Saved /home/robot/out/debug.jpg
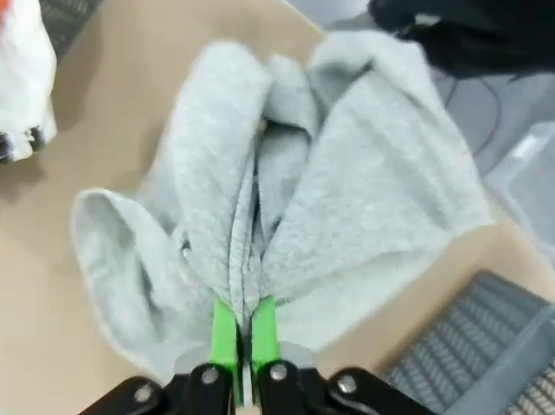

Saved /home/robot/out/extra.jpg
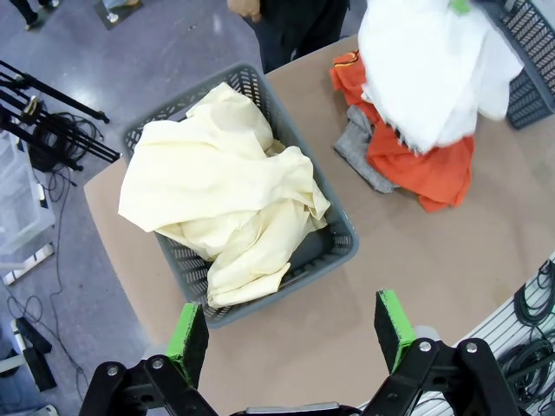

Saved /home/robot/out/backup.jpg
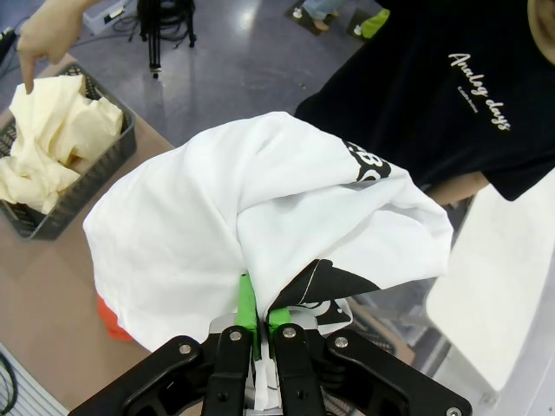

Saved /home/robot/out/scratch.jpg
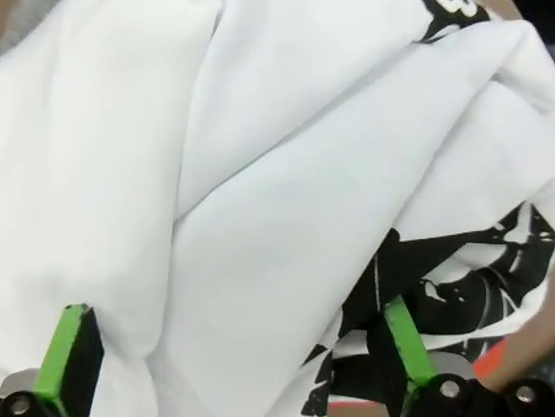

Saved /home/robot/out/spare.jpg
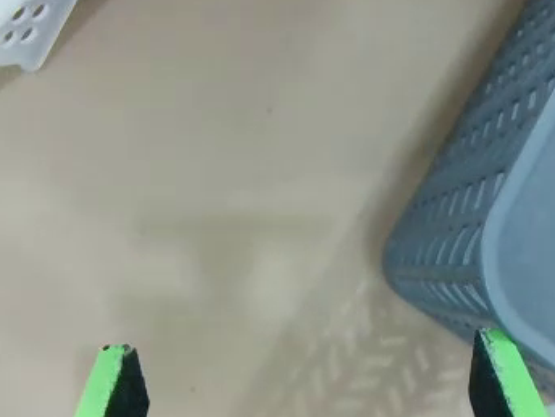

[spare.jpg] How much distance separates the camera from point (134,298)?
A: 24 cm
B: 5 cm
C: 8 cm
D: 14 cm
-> A
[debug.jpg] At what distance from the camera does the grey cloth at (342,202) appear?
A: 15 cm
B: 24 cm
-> A
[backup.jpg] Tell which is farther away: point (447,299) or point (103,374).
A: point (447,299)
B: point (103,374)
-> A
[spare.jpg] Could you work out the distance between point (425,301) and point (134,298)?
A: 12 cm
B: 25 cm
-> A
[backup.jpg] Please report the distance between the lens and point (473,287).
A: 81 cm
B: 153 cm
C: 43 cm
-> A
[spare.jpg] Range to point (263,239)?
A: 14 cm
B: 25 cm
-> B
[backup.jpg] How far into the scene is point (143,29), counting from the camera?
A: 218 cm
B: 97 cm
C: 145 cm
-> C
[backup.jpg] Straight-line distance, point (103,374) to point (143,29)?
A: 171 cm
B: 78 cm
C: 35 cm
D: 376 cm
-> A
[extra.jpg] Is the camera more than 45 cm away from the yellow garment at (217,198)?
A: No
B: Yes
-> A
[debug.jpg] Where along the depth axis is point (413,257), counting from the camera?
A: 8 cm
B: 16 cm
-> B
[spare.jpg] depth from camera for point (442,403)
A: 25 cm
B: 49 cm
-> A
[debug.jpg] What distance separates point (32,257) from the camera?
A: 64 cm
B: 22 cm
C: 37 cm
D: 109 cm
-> C
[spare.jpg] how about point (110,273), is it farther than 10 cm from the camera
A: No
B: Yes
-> B
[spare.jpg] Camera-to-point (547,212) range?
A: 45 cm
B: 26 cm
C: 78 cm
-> B
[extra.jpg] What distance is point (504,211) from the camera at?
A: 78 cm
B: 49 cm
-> B
